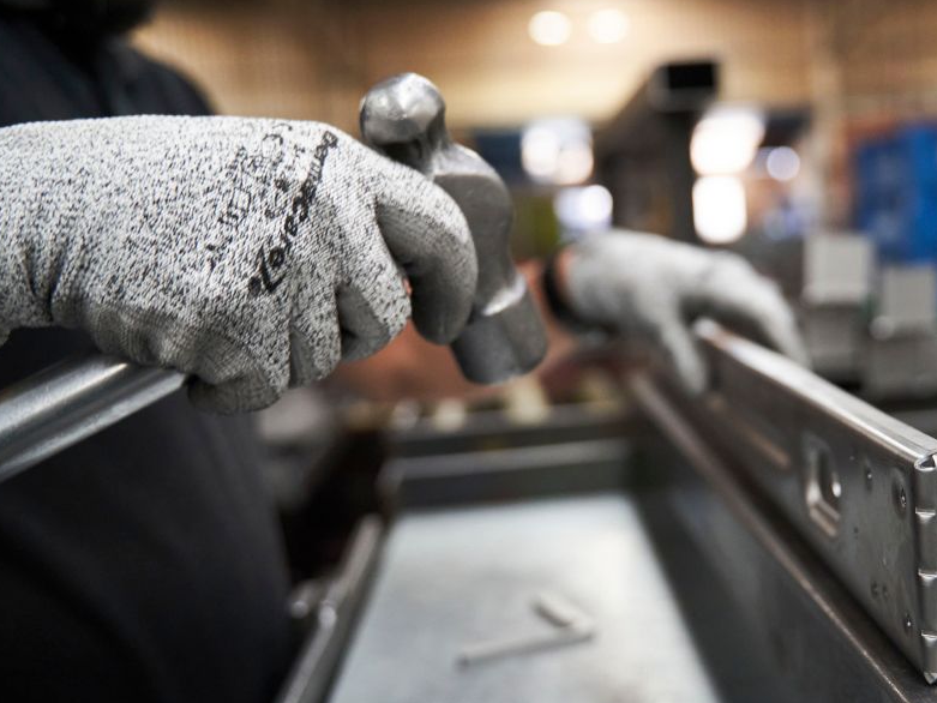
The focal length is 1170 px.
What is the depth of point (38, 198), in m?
0.526
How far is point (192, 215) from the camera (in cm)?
52.2
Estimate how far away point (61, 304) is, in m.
0.531
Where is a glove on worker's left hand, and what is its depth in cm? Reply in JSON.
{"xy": [674, 294], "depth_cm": 90.9}
